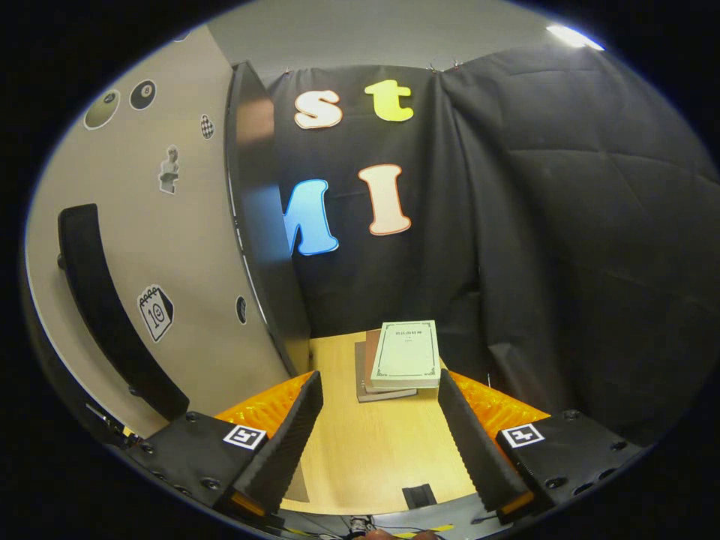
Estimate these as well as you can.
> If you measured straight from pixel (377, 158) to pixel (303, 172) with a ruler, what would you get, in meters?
The distance is about 0.293 m.
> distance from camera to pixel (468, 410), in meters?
Looks like 0.085 m.
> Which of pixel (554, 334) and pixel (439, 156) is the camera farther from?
Pixel (439, 156).
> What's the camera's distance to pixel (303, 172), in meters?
0.812 m or so.
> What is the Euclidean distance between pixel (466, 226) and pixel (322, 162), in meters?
Estimated: 0.617 m.
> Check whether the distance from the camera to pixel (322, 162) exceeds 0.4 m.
Yes.
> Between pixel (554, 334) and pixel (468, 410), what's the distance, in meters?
About 0.750 m apart.
